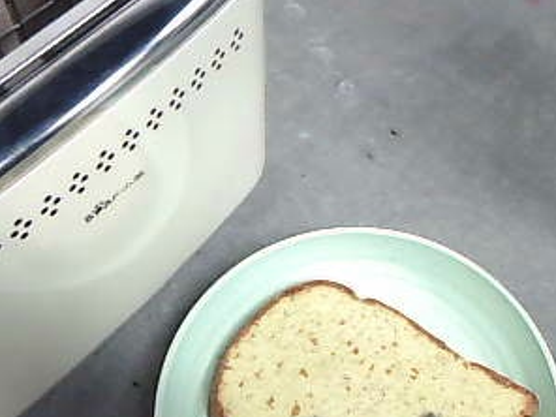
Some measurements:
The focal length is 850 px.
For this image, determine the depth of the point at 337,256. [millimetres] Approximately 480 millimetres.
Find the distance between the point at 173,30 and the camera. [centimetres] Approximately 33.2 centimetres.
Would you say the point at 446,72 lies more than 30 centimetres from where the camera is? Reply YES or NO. YES.
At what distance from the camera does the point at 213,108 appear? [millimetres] Approximately 385 millimetres.
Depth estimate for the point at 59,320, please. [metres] Approximately 0.383 metres.
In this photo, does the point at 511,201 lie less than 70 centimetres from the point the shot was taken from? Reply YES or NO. YES.
